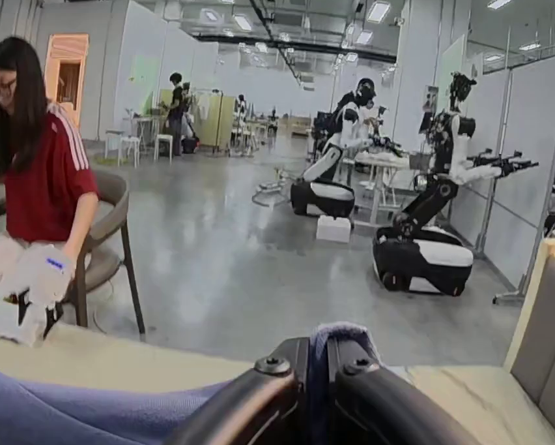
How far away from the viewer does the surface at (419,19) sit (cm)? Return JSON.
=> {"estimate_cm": 483.6}
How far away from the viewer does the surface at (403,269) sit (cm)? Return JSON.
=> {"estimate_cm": 229.1}
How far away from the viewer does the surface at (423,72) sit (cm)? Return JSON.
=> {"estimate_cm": 501.1}
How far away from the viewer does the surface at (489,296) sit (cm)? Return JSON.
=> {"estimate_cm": 228.9}
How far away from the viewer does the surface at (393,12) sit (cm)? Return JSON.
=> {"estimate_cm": 580.8}
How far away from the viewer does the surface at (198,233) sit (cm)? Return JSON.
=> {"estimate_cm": 324.4}
